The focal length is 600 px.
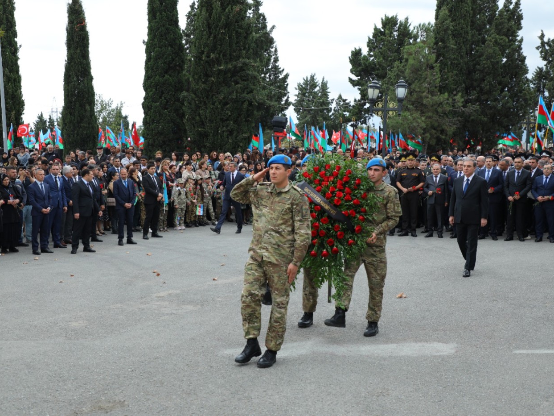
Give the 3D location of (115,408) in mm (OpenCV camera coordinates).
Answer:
(-1270, 1572, 4658)

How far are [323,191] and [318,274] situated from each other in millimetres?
981

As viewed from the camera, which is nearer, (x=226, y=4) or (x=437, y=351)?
(x=437, y=351)

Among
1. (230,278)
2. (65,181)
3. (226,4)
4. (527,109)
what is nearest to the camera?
(230,278)

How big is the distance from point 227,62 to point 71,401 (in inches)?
1100

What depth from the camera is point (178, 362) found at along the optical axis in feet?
18.8

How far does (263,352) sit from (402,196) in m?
11.6

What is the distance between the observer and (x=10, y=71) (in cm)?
3600

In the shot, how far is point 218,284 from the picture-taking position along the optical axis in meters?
9.63

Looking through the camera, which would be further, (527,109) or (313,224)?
(527,109)

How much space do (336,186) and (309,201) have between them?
15.5 inches

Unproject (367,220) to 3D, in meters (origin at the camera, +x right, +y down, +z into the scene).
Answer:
(1.08, 0.15, 7.09)

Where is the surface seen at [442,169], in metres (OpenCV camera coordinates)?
(4.75, -1.09, 17.21)

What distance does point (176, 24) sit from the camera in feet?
112

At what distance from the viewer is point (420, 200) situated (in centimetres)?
1729

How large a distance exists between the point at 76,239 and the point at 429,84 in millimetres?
30845

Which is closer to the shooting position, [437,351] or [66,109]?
[437,351]

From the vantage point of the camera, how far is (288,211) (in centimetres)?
580

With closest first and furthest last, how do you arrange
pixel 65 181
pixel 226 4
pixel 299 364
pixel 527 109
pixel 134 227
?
pixel 299 364
pixel 65 181
pixel 134 227
pixel 226 4
pixel 527 109

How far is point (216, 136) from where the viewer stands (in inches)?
1242

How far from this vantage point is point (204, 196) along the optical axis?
62.6ft

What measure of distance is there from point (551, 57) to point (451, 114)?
58.7 feet

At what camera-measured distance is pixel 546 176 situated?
1545 centimetres
